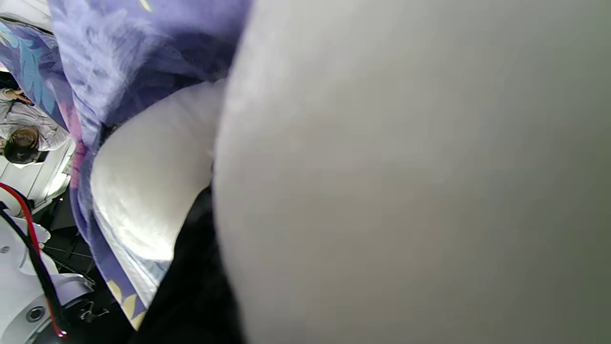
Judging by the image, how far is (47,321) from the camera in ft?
0.737

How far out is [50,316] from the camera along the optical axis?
0.745 ft

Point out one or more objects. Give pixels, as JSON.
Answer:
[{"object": "pillow", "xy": [153, 182]}, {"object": "pillowcase", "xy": [119, 61]}]

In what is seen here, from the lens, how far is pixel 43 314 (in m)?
0.224
